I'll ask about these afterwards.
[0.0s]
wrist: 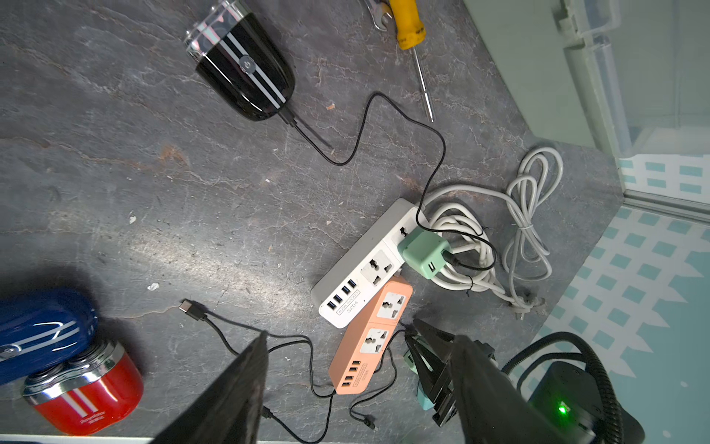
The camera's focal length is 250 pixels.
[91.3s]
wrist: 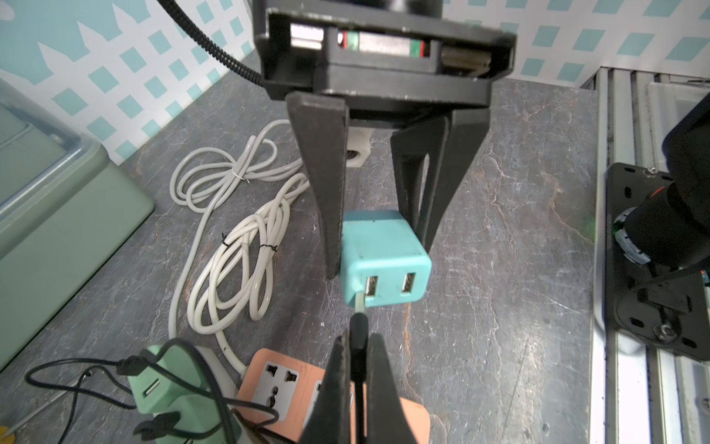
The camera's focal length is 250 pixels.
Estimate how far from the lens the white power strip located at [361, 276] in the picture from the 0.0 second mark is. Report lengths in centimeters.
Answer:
Roughly 27.9 cm from the viewpoint.
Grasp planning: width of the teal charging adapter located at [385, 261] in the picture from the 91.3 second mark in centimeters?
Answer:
My estimate is 4.0 cm.
